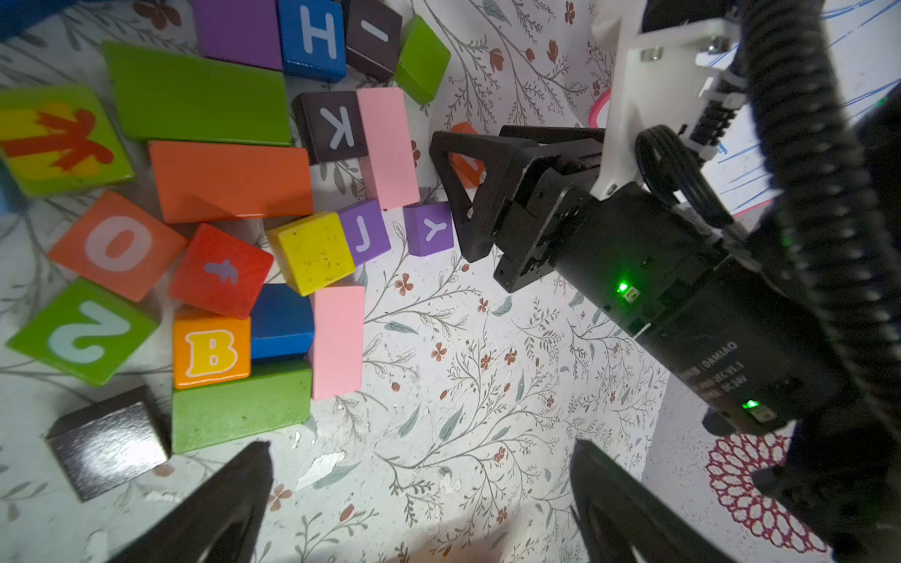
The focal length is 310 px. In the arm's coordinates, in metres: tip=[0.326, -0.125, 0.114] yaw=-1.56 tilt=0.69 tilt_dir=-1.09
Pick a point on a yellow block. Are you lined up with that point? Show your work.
Yellow block: at (311, 251)
Spot straight below the gripper: (323, 350)
Error right in the picture ≈ -0.007 m
Error up in the picture ≈ 0.053 m
Picture right, in the arm's axes = (cos(yaw), sin(yaw)) = (cos(-1.56), sin(-1.56)) = (0.011, -1.000)
Picture up, in the arm's axes = (-sin(yaw), cos(yaw)) = (1.000, 0.011)
Move = error right × picture right + error up × picture up = -0.007 × (0.011, -1.000) + 0.053 × (1.000, 0.011) = (0.053, 0.008) m
Goal = tip + move = (0.326, -0.125) + (0.053, 0.008) = (0.379, -0.117) m
Length of the move = √(0.053² + 0.008²) = 0.054 m
Lined up (within 0.02 m)? 0.054 ≥ 0.02, so no
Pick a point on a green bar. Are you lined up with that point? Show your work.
Green bar: at (183, 98)
Spot straight below the gripper: (323, 350)
Error right in the picture ≈ -0.049 m
Error up in the picture ≈ 0.111 m
Picture right, in the arm's axes = (cos(yaw), sin(yaw)) = (cos(-1.56), sin(-1.56)) = (0.011, -1.000)
Picture up, in the arm's axes = (-sin(yaw), cos(yaw)) = (1.000, 0.011)
Move = error right × picture right + error up × picture up = -0.049 × (0.011, -1.000) + 0.111 × (1.000, 0.011) = (0.110, 0.050) m
Goal = tip + move = (0.326, -0.125) + (0.110, 0.050) = (0.436, -0.075) m
Length of the move = √(0.110² + 0.050²) = 0.121 m
Lined up (within 0.02 m)? 0.121 ≥ 0.02, so no
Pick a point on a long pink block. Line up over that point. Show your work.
Long pink block: at (389, 169)
Spot straight below the gripper: (323, 350)
Error right in the picture ≈ 0.042 m
Error up in the picture ≈ 0.093 m
Picture right, in the arm's axes = (cos(yaw), sin(yaw)) = (cos(-1.56), sin(-1.56)) = (0.011, -1.000)
Picture up, in the arm's axes = (-sin(yaw), cos(yaw)) = (1.000, 0.011)
Move = error right × picture right + error up × picture up = 0.042 × (0.011, -1.000) + 0.093 × (1.000, 0.011) = (0.093, -0.041) m
Goal = tip + move = (0.326, -0.125) + (0.093, -0.041) = (0.419, -0.166) m
Length of the move = √(0.093² + (-0.041)²) = 0.102 m
Lined up before moving (within 0.02 m)? 0.102 ≥ 0.02, so no
